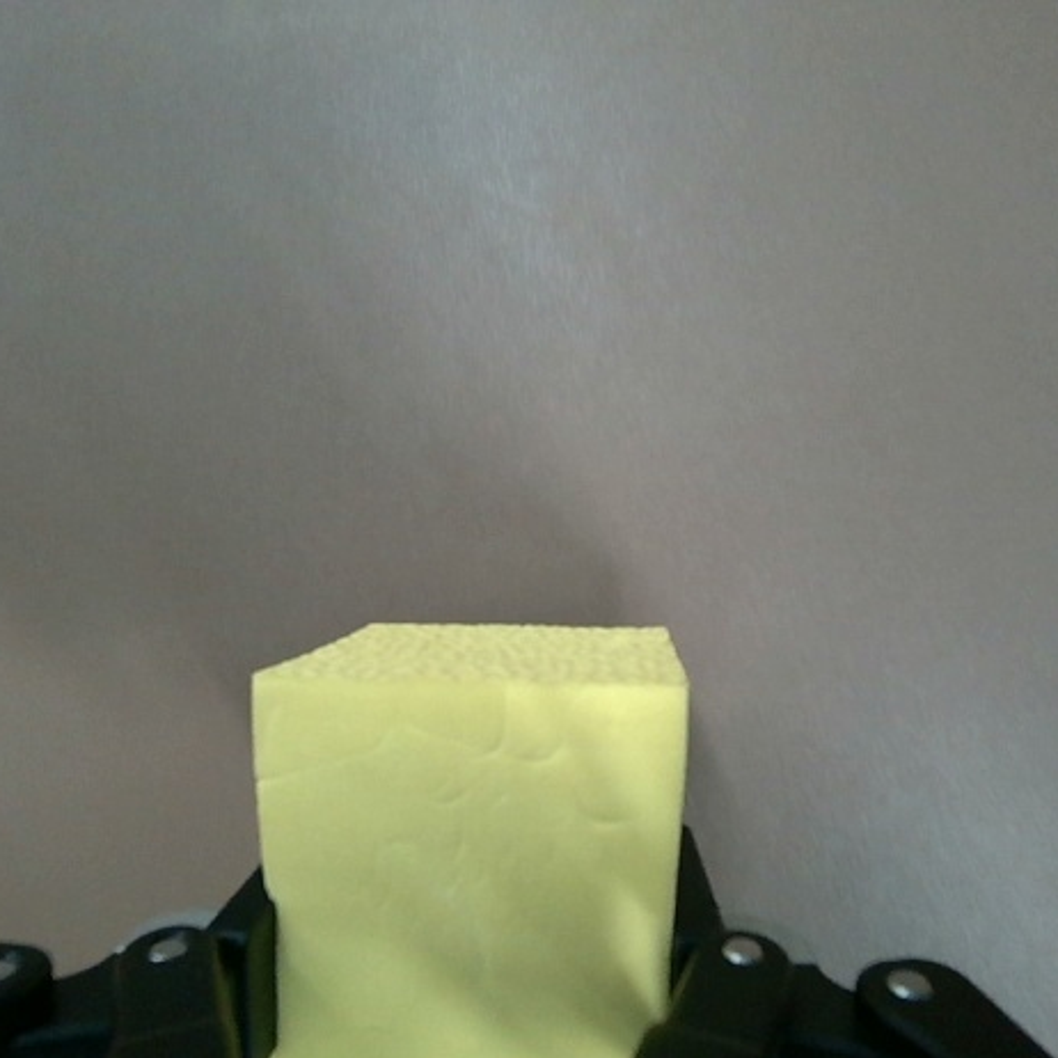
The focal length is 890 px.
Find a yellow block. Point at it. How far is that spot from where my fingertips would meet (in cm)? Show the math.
Where the fingertips would meet: pixel (489, 895), depth ≈ 16.4 cm
Yellow block: pixel (470, 784), depth ≈ 12.0 cm
Ahead = object depth − fingertip depth = 12.0 − 16.4 = -4.4 cm
Right of the fingertips ≈ 0.0 cm
Down from the fingertips ≈ -3.2 cm
Straight-line distance = √(ahead² + right² + down²) = √((-4.4)² + 0.0² + (-3.2)²) = 5.4 cm
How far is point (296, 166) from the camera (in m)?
0.196
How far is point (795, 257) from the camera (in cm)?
18.8
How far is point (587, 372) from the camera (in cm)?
19.3
